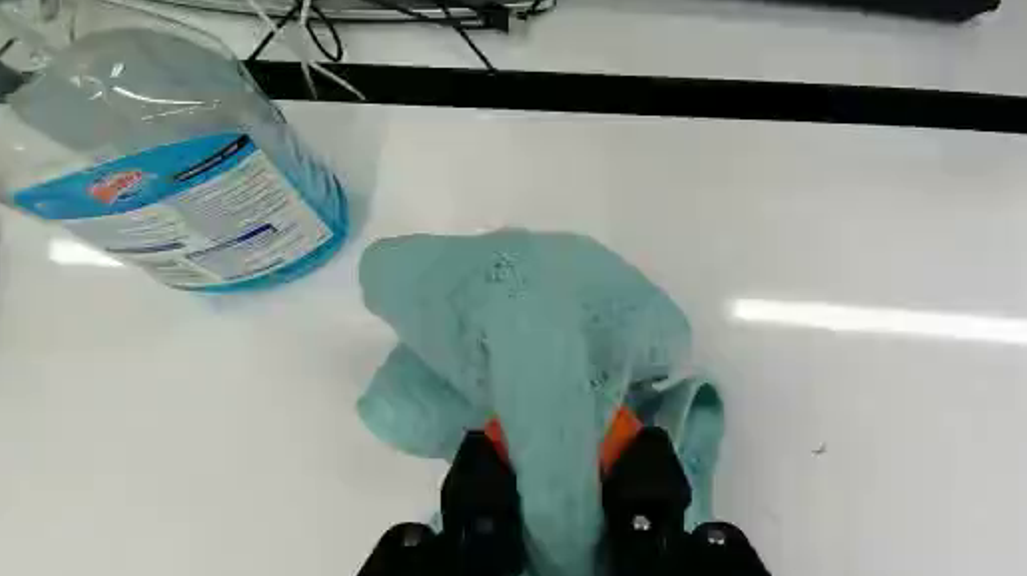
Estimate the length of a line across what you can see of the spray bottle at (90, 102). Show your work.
Real span ≈ 9.3 cm
Endpoints: (24, 213), (144, 13)
Apparent span = sqrt((144 - 24)^2 + (213 - 13)^2) = 233 px
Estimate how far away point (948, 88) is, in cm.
31.8
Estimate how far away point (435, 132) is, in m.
0.317
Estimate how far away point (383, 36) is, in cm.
33.0
